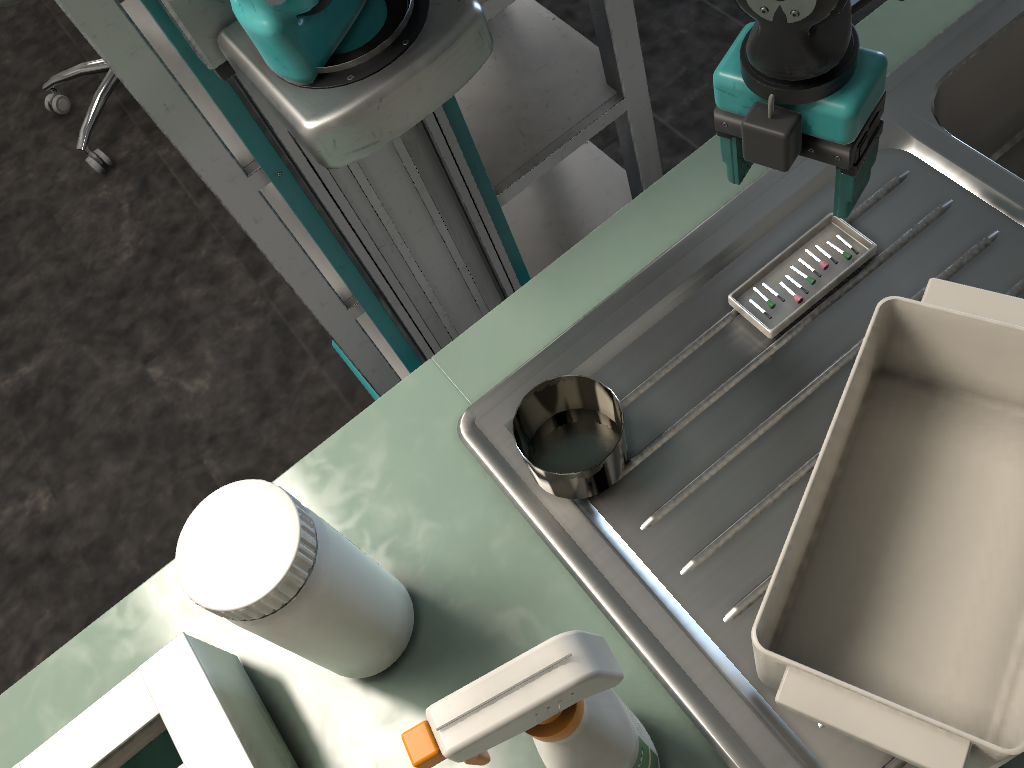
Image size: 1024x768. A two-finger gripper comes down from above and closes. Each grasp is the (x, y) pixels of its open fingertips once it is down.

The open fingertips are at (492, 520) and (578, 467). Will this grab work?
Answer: No

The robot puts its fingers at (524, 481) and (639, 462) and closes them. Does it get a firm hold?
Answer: Yes

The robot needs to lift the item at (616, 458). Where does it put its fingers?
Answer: [[524, 483], [639, 461]]

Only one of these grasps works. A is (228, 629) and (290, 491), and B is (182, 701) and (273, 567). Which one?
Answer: A

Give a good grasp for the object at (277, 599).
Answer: [[218, 623], [304, 496]]

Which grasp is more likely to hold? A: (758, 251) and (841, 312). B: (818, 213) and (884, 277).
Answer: A

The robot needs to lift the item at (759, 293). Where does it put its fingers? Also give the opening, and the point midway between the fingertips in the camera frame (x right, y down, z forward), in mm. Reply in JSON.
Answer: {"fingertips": [[769, 253], [835, 305]], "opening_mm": 73, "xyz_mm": [235, -85, 774]}

